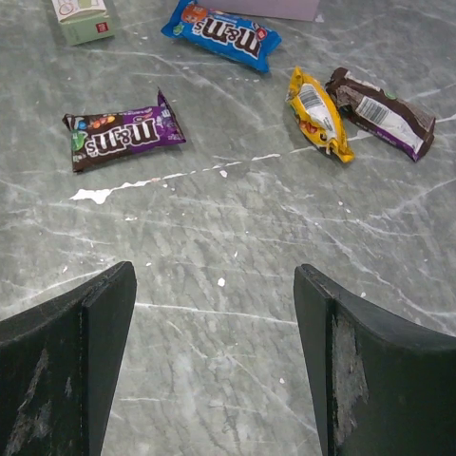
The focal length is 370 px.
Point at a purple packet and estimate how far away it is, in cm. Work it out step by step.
Pixel: (104, 138)
Opposite edges: (72, 143), (174, 115)
Span in the image = √((174 − 72)² + (143 − 115)²) = 106 px
True span ≈ 10.4 cm
Depth = focal length × true span ÷ span in the image = 370 × 10.4 ÷ 106 = 36.3 cm
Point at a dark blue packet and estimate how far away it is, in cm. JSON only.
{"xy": [233, 37], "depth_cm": 41.6}
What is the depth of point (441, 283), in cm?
35.2
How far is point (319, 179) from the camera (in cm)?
38.6
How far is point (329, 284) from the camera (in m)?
0.12
